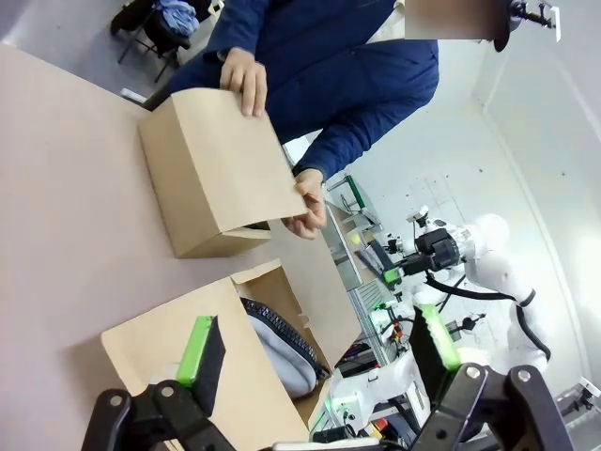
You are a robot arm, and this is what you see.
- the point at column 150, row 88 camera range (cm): 187.8
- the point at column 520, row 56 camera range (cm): 230.2
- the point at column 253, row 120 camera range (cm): 59.8
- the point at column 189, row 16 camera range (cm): 184.0
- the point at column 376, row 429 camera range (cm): 102.7
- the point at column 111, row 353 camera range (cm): 24.4
